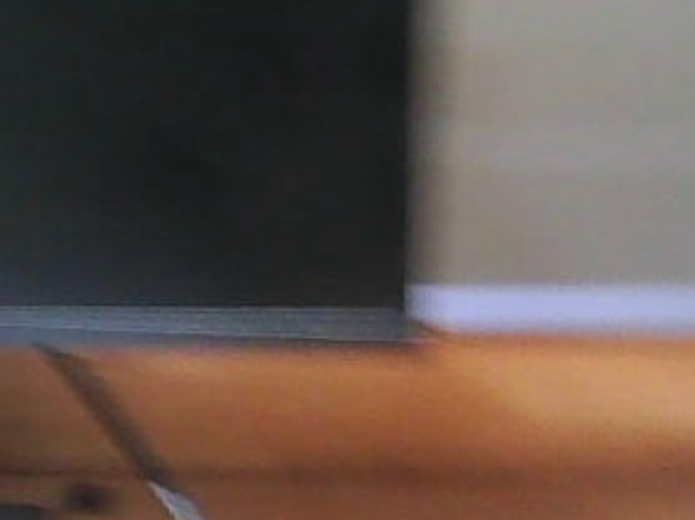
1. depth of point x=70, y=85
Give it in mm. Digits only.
422
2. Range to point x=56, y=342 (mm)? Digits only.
450
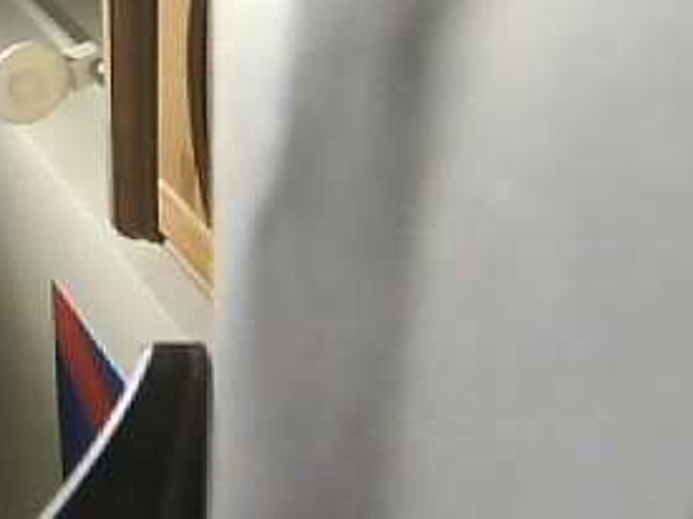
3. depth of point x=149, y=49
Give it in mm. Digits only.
1179
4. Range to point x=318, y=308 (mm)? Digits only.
83
